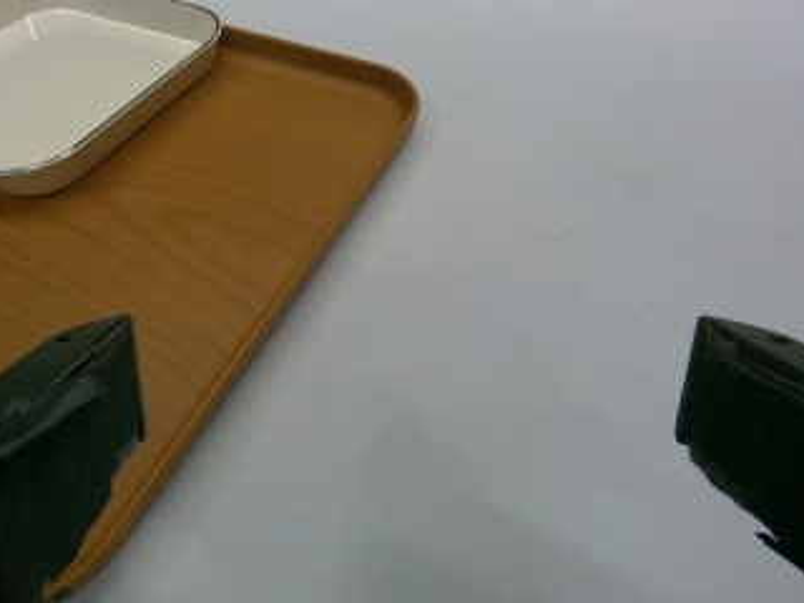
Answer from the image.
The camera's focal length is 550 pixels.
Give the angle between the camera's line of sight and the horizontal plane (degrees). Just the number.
55

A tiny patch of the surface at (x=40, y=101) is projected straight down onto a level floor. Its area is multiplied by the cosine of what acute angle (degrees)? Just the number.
2

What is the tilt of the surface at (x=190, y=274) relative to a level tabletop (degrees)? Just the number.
0

